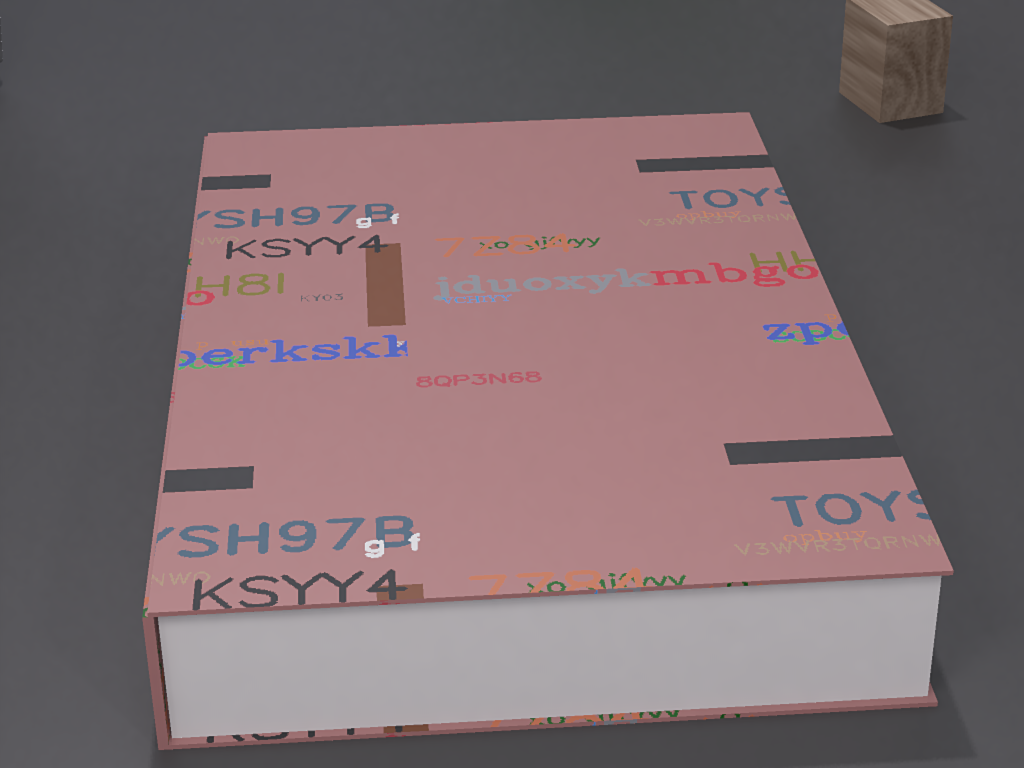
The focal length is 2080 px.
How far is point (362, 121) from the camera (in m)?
0.650
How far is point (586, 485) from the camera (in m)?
0.411
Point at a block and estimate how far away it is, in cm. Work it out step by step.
Position in the image: (895, 57)
Opposite edges: (842, 56), (947, 64)
Apparent size = sqrt((947 - 842)^2 + (64 - 56)^2) = 105 px
Real size: about 3.3 cm
Distance = focal length * real size / apparent size = 2080 * 3.3 / 105 = 65.4 cm
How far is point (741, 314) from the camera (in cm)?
47.1
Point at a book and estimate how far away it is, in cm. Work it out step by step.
Position in the image: (520, 444)
Opposite edges: (165, 442), (878, 402)
Apparent size = sqrt((878 - 165)^2 + (442 - 402)^2) = 714 px
Real size: about 14.9 cm
Distance = focal length * real size / apparent size = 2080 * 14.9 / 714 = 43.4 cm
